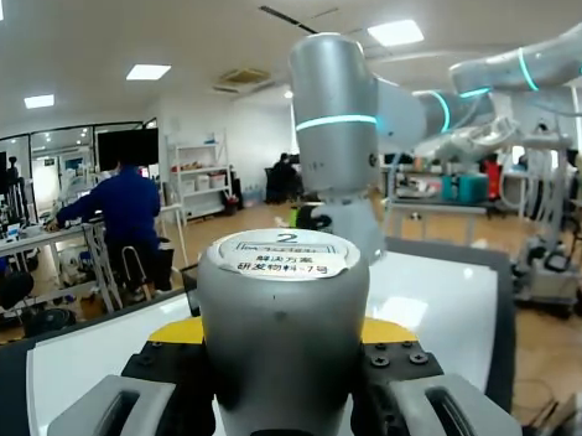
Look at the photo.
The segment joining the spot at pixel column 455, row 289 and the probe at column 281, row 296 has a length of 56 centimeters.
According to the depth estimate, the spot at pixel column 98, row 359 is 30 centimeters from the camera.
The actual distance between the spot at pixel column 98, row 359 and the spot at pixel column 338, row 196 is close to 46 centimeters.
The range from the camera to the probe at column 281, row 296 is 7 centimeters.
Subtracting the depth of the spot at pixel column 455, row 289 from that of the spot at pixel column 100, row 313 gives 104 centimeters.
